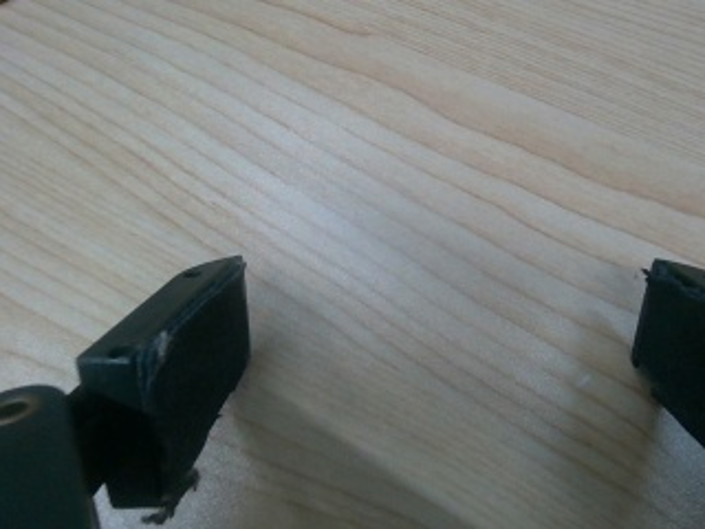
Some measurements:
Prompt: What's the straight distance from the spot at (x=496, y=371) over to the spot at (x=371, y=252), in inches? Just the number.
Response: 1.6

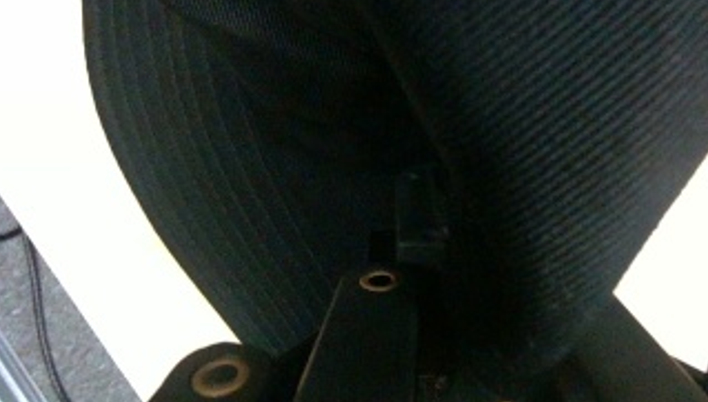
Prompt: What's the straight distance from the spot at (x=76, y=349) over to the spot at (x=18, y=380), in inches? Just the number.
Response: 4.3

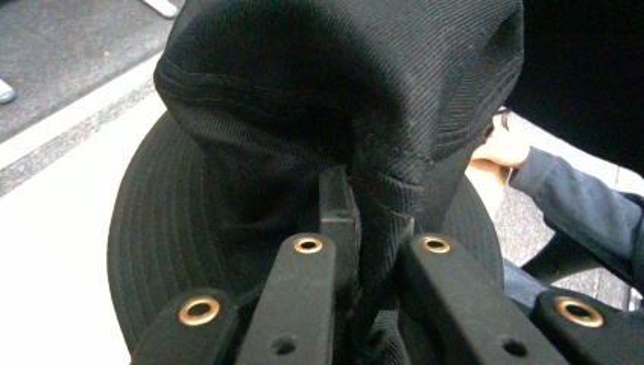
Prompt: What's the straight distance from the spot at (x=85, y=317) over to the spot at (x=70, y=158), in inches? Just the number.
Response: 9.3

